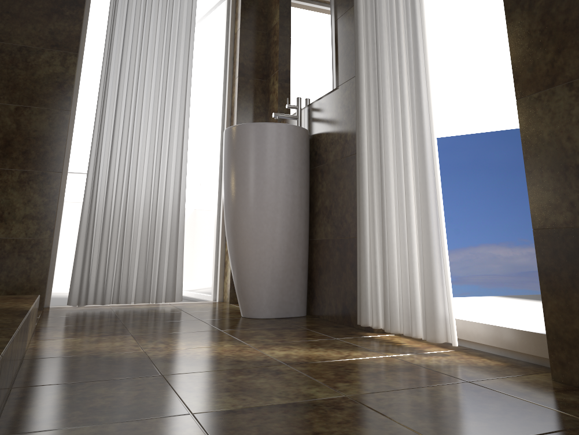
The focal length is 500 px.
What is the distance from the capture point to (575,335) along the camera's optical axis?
1.27 meters

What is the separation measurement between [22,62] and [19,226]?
36.0 inches

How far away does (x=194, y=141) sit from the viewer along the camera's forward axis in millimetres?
3819

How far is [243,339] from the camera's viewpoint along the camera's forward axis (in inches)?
75.1

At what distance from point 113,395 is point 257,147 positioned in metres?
1.42

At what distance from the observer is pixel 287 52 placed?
2.96 m

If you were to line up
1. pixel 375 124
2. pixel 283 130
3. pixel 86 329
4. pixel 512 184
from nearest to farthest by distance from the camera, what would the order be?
pixel 375 124, pixel 86 329, pixel 283 130, pixel 512 184

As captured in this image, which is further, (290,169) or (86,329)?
(290,169)

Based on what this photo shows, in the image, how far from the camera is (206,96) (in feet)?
12.1

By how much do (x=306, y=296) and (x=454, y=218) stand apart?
14.3m

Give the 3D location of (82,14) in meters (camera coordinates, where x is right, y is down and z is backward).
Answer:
(-1.27, -1.22, -2.87)

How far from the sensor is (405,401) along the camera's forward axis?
3.76 ft

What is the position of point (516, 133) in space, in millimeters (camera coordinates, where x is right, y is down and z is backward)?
(6881, -2502, -14978)

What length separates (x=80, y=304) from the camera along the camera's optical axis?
2.77 metres

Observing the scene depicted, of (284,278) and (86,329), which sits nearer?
(86,329)

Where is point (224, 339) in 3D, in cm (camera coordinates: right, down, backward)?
(-23, 41, -191)

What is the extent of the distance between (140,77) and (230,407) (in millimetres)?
2374

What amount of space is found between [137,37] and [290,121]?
3.60ft

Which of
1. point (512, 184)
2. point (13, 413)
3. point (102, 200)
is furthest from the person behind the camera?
point (512, 184)

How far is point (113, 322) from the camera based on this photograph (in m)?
2.30

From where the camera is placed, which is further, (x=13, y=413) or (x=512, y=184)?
(x=512, y=184)

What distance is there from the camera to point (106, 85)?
286cm

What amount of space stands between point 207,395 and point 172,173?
203cm
